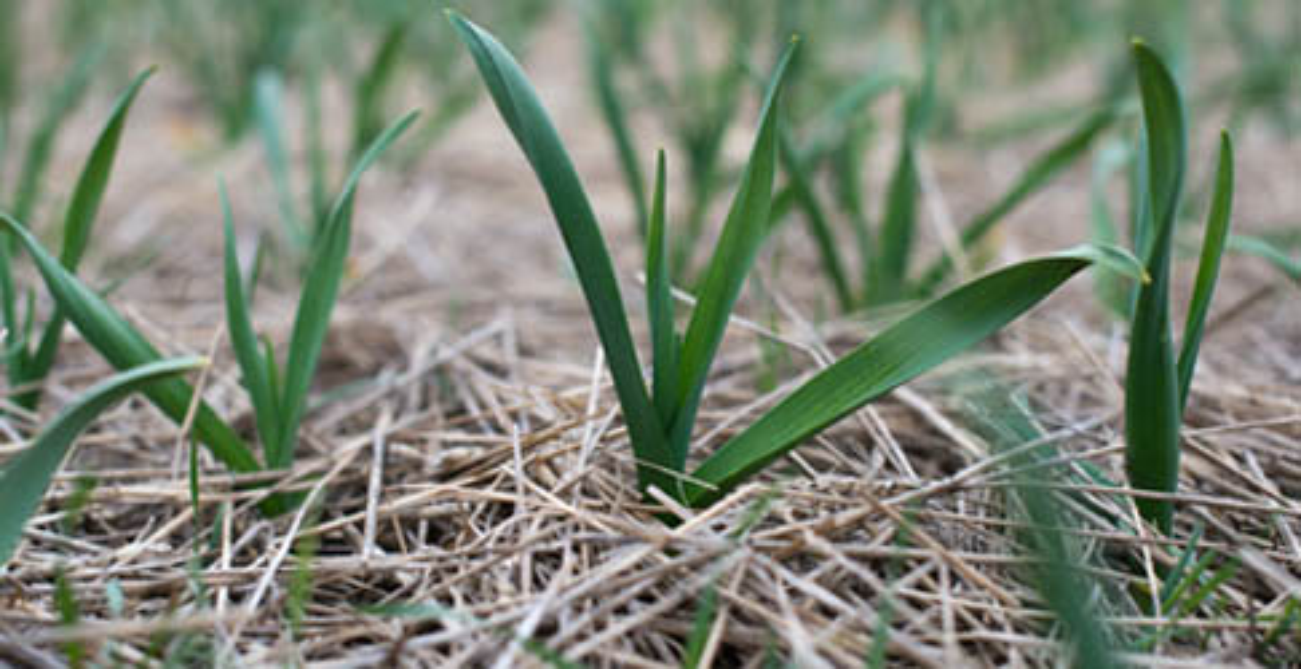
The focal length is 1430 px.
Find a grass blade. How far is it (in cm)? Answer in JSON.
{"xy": [1152, 301], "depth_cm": 44.1}
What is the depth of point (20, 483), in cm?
42.0
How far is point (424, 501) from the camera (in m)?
0.513
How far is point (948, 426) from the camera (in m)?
0.573
